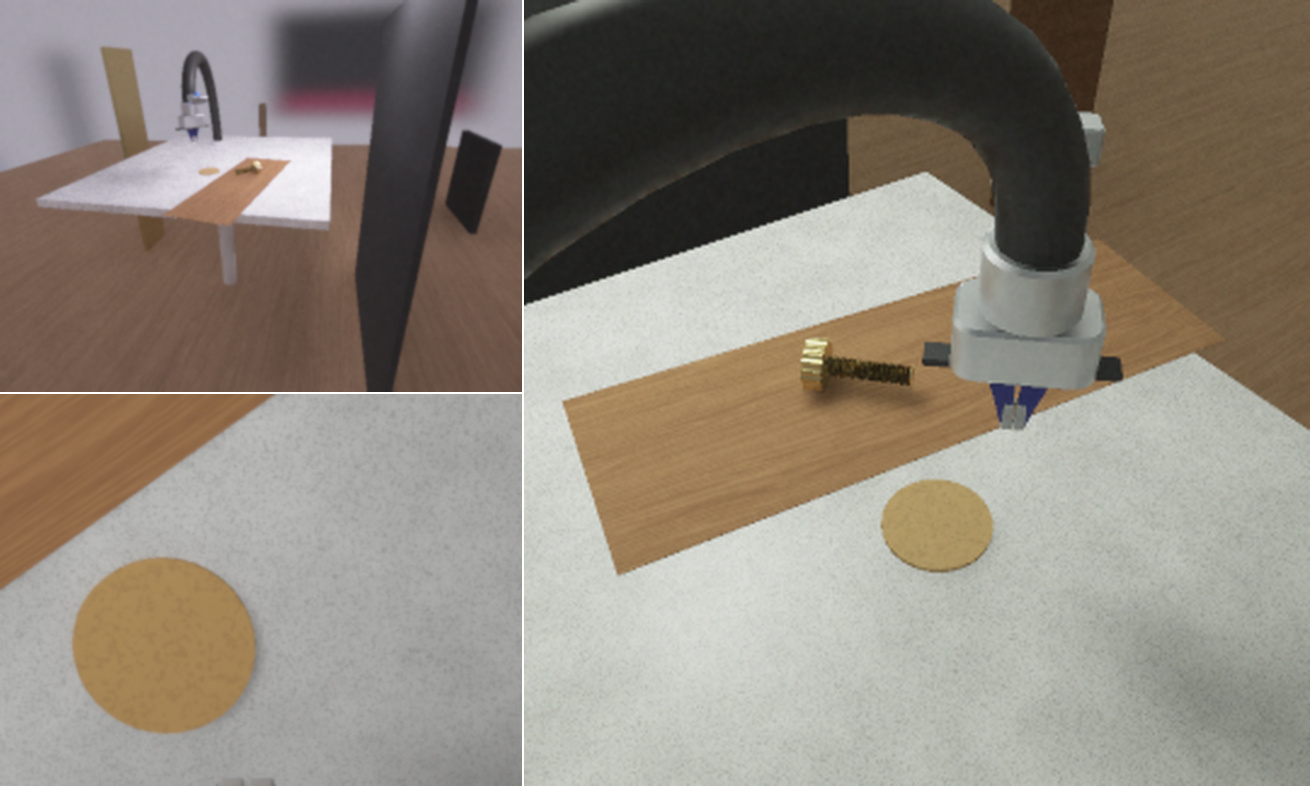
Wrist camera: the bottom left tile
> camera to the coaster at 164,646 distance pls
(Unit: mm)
279
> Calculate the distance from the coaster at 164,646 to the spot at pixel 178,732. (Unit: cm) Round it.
5
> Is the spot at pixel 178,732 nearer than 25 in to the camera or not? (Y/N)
Y
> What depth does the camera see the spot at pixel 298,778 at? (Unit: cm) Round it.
30
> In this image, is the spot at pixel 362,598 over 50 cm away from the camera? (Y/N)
N
